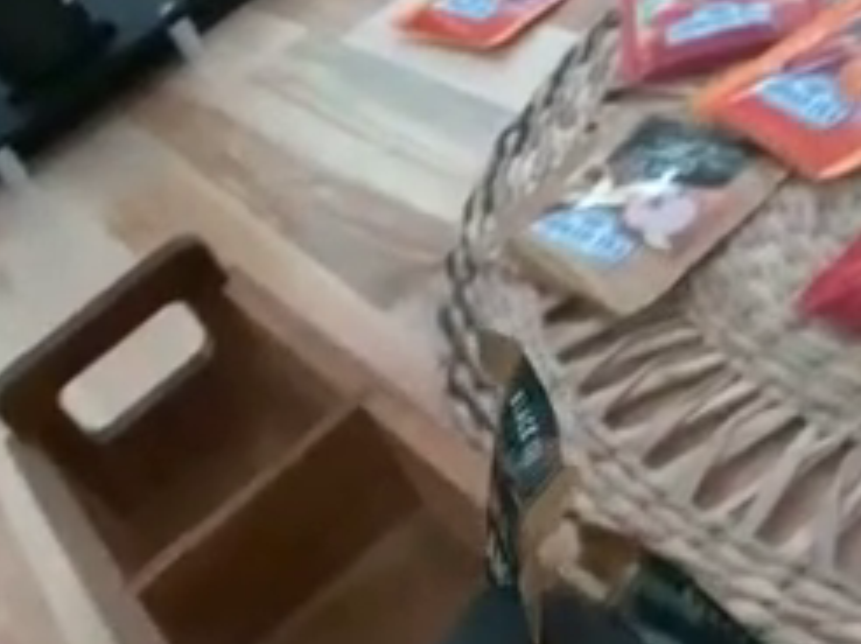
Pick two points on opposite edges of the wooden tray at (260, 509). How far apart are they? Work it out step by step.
Actual size ≈ 7.5 cm
Opposite edges: (110, 619), (390, 397)
Size in the image = √((390 − 110)² + (619 − 397)²) = 357 px
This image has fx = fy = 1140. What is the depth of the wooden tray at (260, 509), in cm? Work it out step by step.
Depth = focal length × actual size / size in the image = 1140 × 7.5 / 357 = 23.9 cm
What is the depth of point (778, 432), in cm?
25.4
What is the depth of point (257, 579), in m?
0.258
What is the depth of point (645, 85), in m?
0.366
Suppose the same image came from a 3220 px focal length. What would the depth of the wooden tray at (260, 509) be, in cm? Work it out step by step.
Depth = focal length × actual size / size in the image = 3220 × 7.5 / 357 = 67.6 cm
